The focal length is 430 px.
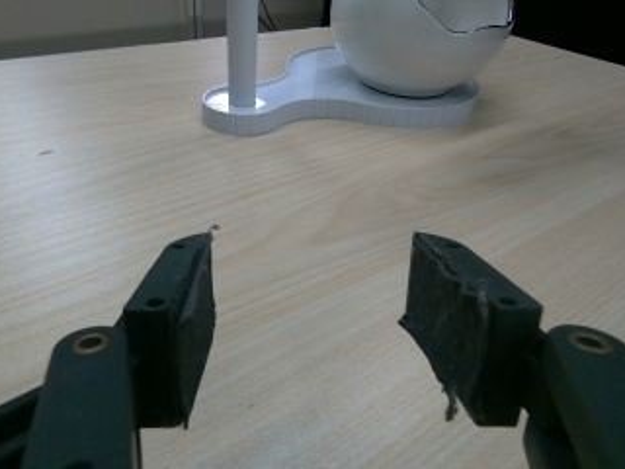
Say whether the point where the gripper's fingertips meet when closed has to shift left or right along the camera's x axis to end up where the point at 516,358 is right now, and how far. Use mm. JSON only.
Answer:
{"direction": "right", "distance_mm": 35}

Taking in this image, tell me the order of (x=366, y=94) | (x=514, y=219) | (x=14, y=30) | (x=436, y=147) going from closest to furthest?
(x=514, y=219) → (x=436, y=147) → (x=366, y=94) → (x=14, y=30)

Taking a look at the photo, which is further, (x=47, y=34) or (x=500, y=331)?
(x=47, y=34)

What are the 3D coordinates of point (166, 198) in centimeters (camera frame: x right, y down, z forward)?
(-7.9, -1.9, 22.3)

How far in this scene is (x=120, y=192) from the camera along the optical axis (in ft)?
0.729

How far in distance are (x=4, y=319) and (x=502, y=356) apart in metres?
0.166

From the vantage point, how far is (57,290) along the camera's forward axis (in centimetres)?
16.4

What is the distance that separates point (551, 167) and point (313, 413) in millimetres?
251

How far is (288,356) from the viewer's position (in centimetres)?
15.5

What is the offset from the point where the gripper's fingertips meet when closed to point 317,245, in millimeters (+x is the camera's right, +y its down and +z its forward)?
(2, -2, 94)

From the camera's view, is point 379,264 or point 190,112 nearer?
point 379,264

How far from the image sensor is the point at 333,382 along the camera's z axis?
0.149m

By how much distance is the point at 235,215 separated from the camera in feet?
0.714

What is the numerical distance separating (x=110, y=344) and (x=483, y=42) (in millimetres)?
316

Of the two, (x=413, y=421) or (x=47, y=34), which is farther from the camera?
(x=47, y=34)

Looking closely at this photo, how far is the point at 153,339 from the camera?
0.068 meters

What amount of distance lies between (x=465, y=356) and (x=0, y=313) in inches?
6.43

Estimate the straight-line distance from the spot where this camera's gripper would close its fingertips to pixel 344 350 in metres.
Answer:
0.059

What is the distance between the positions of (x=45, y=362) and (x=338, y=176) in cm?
18.1

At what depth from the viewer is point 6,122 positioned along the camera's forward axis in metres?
0.272

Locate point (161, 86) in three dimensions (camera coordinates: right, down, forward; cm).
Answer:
(-12.8, -12.4, 34.7)

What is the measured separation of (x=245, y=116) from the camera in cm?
28.4

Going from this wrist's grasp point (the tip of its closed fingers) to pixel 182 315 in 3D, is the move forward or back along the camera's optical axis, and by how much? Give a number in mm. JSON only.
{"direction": "back", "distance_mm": 41}

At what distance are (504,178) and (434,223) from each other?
0.263 feet

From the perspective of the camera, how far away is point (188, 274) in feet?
0.269

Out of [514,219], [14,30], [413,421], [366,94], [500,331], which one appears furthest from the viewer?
[14,30]

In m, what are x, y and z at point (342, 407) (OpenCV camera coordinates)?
(0.010, 0.057, 0.142)
